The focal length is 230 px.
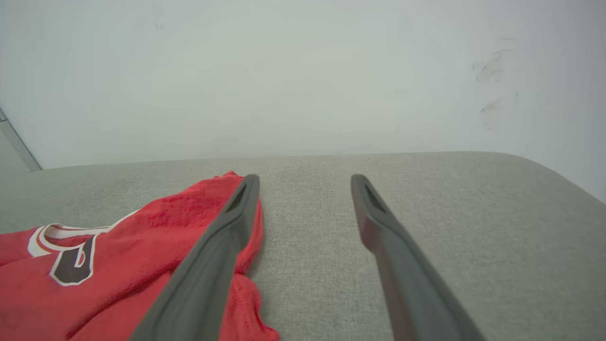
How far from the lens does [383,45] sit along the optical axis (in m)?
0.489

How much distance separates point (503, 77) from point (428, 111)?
0.164 metres

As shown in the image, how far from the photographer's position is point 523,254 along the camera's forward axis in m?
0.206

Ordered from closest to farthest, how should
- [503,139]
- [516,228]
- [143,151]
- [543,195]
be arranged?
[516,228] → [543,195] → [503,139] → [143,151]

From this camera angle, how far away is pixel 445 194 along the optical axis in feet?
0.943

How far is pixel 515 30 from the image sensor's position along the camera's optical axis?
0.446 m

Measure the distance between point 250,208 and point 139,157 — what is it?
2.562ft

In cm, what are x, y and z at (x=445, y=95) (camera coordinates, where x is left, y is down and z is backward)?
(-32.8, -16.6, -52.2)

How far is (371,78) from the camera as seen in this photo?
52.3cm

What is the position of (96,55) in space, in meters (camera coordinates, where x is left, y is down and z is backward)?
(0.527, -0.287, -0.563)

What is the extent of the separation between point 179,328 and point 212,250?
0.074 ft

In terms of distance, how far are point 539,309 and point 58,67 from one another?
3.350 ft

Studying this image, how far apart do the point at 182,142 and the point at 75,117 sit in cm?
34.0

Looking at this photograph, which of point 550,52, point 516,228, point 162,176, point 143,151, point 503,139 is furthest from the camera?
point 143,151

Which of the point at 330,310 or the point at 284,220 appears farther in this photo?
the point at 284,220

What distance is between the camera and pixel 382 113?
1.830 feet

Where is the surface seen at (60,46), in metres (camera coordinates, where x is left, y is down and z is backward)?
(0.631, -0.316, -0.558)

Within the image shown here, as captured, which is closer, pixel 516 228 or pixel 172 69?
pixel 516 228

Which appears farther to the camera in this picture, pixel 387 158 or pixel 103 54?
pixel 103 54

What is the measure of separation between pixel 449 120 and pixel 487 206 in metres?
0.352

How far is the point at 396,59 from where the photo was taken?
1.637 feet

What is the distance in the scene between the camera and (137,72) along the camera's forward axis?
0.574 meters

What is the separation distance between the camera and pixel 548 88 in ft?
1.601
